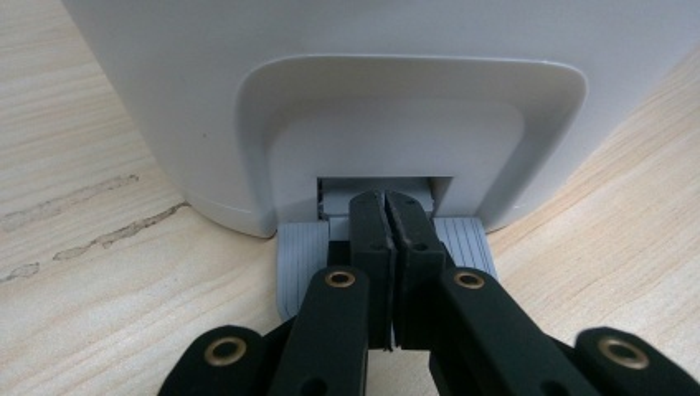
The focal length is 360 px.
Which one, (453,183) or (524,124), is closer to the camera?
(524,124)

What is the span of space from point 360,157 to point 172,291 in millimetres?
73

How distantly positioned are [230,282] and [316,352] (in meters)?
0.071

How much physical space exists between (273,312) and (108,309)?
0.051 metres

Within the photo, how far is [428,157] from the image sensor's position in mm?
98

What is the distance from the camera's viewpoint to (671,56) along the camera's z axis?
7.1 cm

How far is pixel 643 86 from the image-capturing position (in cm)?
7.7

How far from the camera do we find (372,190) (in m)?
0.107

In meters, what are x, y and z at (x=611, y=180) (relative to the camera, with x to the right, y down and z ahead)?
(0.114, -0.008, 0.154)

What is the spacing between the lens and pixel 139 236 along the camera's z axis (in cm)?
12.3

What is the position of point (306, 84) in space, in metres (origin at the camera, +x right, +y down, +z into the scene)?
(-0.009, -0.022, 0.069)

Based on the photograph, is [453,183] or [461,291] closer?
[461,291]

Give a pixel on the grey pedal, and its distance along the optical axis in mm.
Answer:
(301, 254), 96 mm

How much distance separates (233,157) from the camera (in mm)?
85

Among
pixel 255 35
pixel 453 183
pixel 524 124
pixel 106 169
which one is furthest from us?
pixel 106 169

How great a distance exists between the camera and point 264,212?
0.356 feet

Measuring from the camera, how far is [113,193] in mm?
133

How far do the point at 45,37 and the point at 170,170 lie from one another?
16.1 cm
